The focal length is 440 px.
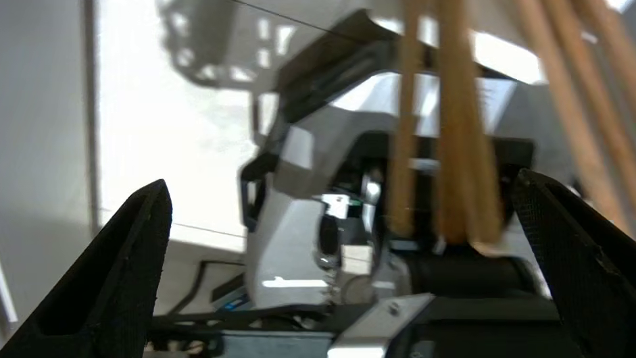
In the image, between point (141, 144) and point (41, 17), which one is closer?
point (41, 17)

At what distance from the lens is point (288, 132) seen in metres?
0.619

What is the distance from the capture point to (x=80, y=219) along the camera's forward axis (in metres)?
0.872

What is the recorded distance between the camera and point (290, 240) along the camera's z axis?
0.753 meters

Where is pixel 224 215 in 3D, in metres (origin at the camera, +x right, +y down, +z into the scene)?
(-0.230, 0.091, 1.054)

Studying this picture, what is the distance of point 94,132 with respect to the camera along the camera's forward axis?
0.855 meters

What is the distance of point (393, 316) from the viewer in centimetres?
42.2

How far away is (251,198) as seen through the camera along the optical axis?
74.1cm

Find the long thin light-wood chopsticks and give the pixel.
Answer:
(453, 130)

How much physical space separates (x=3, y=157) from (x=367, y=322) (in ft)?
1.420

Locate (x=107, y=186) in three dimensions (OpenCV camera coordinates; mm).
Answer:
(-483, 19, 984)

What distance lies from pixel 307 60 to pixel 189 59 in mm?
208

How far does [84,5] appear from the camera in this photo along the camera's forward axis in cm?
68.2

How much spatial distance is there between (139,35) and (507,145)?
0.616 m

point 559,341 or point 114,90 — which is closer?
point 559,341

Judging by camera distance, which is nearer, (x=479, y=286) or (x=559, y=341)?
(x=559, y=341)

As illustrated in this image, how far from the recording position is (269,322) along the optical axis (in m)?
0.402

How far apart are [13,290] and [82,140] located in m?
0.308
